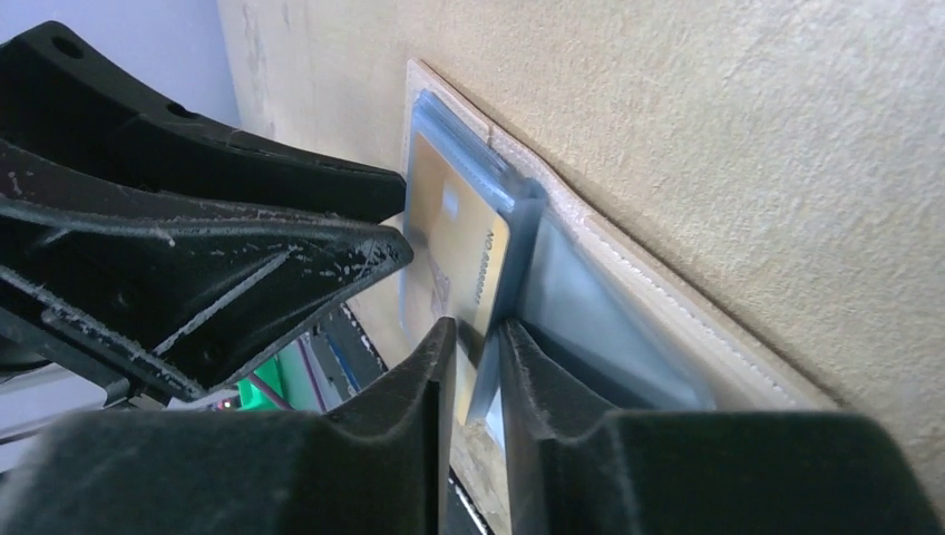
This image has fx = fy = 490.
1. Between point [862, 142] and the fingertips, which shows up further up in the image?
point [862, 142]
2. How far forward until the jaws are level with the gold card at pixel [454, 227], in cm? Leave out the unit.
1.6
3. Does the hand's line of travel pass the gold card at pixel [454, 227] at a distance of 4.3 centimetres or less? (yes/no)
yes
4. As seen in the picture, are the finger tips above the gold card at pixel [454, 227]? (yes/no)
no
